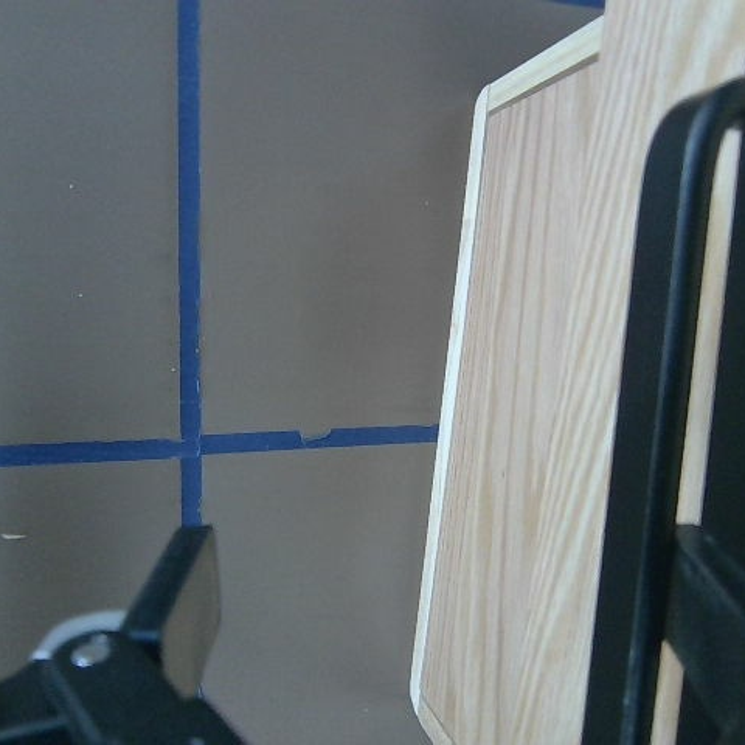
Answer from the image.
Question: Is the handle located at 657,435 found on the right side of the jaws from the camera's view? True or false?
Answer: True

